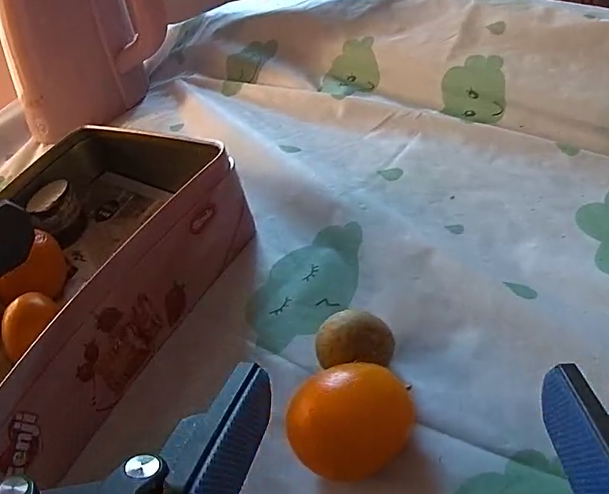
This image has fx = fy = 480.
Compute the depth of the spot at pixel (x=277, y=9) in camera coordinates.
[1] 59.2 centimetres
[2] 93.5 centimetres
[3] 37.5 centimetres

[3]

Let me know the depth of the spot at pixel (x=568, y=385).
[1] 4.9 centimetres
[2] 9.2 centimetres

[2]

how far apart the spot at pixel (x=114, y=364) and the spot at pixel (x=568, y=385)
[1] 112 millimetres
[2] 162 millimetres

[2]

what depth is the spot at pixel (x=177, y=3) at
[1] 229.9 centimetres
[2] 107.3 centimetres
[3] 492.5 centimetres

[2]

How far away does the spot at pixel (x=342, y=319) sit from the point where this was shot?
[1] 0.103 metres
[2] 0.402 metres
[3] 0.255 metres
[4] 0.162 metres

[4]

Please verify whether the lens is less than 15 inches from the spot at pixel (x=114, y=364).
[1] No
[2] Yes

[2]

